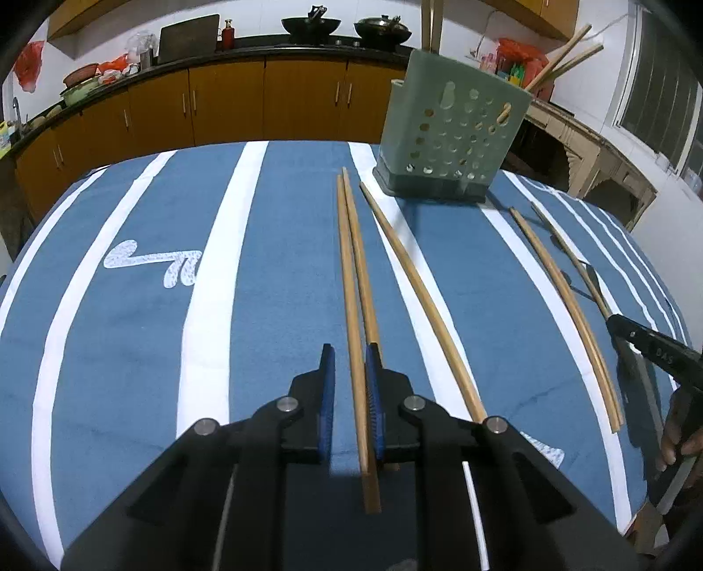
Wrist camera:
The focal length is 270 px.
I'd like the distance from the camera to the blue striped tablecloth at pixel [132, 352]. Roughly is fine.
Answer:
approximately 11 cm
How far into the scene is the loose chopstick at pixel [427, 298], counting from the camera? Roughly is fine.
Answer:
approximately 17 cm
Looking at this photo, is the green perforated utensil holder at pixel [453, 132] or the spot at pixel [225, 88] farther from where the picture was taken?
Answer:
the spot at pixel [225, 88]
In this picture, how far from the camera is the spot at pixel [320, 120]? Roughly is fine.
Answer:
approximately 115 cm
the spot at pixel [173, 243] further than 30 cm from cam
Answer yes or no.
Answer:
no
